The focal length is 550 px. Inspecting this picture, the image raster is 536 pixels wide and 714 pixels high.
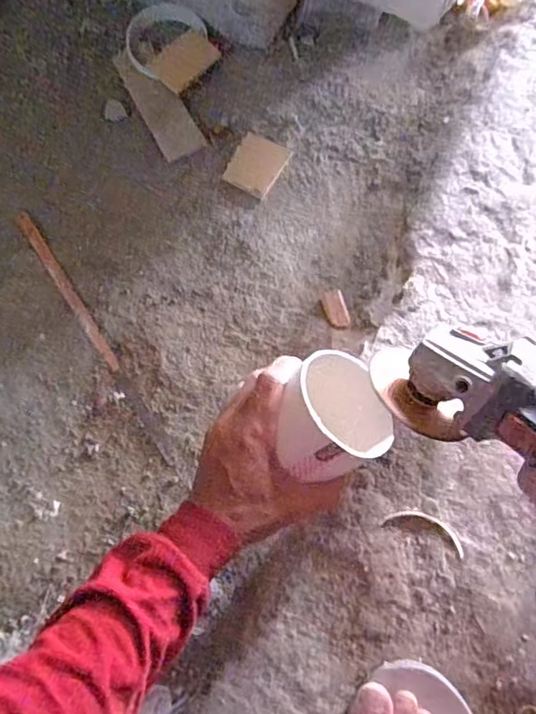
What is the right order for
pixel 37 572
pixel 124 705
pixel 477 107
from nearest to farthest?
pixel 124 705 → pixel 37 572 → pixel 477 107

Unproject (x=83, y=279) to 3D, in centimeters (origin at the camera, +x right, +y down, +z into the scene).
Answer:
(-19.1, -8.1, 56.9)

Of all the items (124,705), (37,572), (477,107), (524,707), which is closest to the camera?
(124,705)

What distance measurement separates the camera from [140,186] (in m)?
0.59

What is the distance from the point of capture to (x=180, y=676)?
1.543 feet

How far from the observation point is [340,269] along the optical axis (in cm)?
56.5

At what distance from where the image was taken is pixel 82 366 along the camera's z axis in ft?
1.80

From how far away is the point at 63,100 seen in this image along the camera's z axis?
2.066 ft

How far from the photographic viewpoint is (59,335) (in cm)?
55.9

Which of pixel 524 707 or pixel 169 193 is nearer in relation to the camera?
pixel 524 707

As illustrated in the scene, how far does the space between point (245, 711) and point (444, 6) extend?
0.66 m

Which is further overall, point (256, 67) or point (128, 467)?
point (256, 67)

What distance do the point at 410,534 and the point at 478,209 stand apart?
1.028 ft

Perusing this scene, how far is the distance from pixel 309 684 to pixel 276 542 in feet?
0.37

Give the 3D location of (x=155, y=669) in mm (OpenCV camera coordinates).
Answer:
(-73, 203, 356)

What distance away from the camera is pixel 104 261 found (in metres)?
0.57

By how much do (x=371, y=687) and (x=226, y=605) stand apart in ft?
0.43

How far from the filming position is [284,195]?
1.929 ft

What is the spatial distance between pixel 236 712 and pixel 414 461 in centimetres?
25.0

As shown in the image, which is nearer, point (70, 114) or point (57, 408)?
point (57, 408)

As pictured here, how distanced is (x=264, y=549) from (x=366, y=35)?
1.892 ft

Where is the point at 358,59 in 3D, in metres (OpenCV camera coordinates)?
(0.103, -0.341, 0.630)

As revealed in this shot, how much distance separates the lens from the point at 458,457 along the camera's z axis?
480 millimetres
